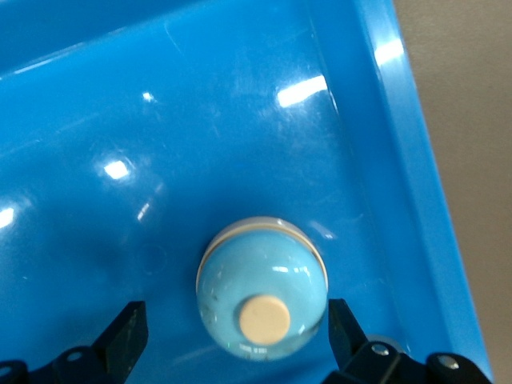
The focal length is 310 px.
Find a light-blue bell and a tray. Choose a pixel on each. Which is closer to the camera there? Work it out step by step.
Light-blue bell: at (262, 299), depth ≈ 12.5 cm
Tray: at (201, 120), depth ≈ 15.1 cm
Depths: 12.5 < 15.1
Closer: light-blue bell
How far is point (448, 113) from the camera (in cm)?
15.7
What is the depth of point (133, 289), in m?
0.162
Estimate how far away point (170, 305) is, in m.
0.164
